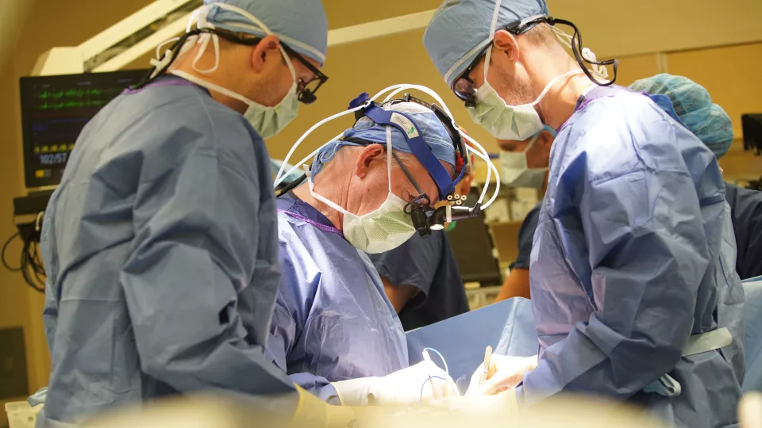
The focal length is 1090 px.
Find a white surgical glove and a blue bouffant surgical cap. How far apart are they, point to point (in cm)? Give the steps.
White surgical glove: at (398, 387), depth ≈ 161.2 cm
Blue bouffant surgical cap: at (398, 137), depth ≈ 173.9 cm
Difference in the image plane ≈ 37.8 cm
Depth difference = 173.9 − 161.2 = 12.7 cm
Distance = √(difference in the image plane² + depth difference²) = √(37.8² + 12.7²) = 39.9 cm
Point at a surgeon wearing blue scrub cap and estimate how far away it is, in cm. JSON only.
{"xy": [341, 271], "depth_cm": 170.6}
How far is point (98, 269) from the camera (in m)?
1.273
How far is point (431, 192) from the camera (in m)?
1.769
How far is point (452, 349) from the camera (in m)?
1.857
